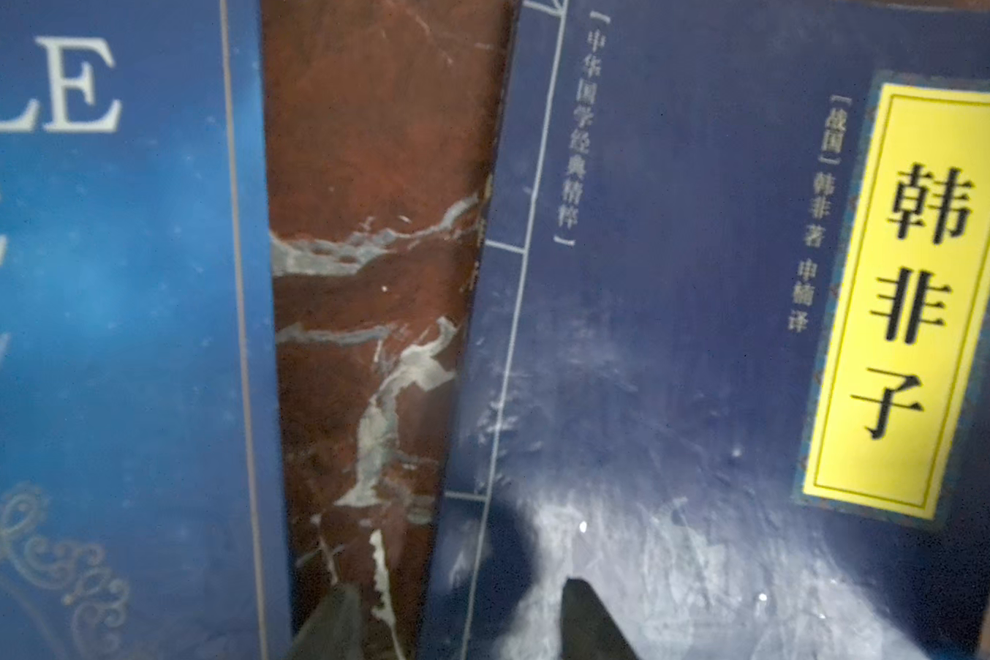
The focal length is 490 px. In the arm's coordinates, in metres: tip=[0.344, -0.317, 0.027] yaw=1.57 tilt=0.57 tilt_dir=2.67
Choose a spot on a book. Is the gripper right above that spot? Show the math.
Book: at (25, 569)
Spot straight below the gripper: (446, 580)
Offset right in the picture: about -0.070 m
Offset up in the picture: about 0.014 m
Picture right, in the arm's axes = (cos(yaw), sin(yaw)) = (cos(1.57), sin(1.57)) = (0.001, 1.000)
Picture up, in the arm's axes = (-sin(yaw), cos(yaw)) = (-1.000, 0.001)
Move = offset right * picture right + offset up * picture up = -0.070 * (0.001, 1.000) + 0.014 * (-1.000, 0.001) = (-0.014, -0.070) m
New position = tip + move = (0.344, -0.317) + (-0.014, -0.070) = (0.330, -0.387) m
Length of the move = sqrt((-0.014)^2 + (-0.070)^2) = 0.071 m
Lined up (within 0.02 m)? 0.071 >= 0.02, so no
